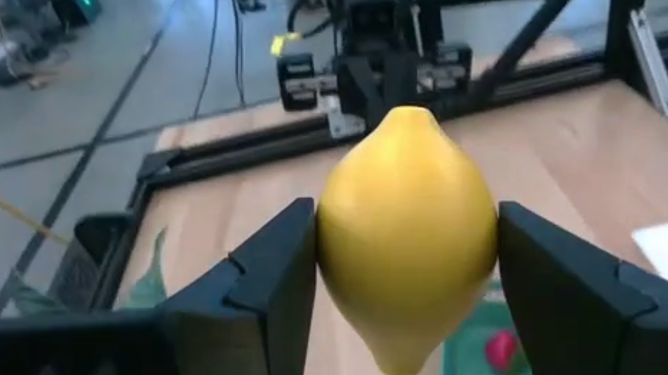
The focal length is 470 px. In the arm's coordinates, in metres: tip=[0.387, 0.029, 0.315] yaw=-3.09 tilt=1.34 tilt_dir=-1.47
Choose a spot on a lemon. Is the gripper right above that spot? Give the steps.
Lemon: pixel (410, 232)
Spot straight below the gripper: (418, 227)
Error right in the image ≈ -0.001 m
Error up in the image ≈ -0.014 m
Image right, in the arm's axes = (cos(yaw), sin(yaw)) = (cos(-3.09), sin(-3.09)) = (-0.999, -0.052)
Image up, in the arm's axes = (-sin(yaw), cos(yaw)) = (0.052, -0.999)
Move = error right · image right + error up · image up = -0.001 · (-0.999, -0.052) + (-0.014) · (0.052, -0.999) = (0.000, 0.014) m
Target = tip + move = (0.387, 0.029) + (0.000, 0.014) = (0.387, 0.043) m
Distance to move = √(0.000² + 0.014²) = 0.014 m
Lined up (within 0.02 m)? 0.014 < 0.02, so yes
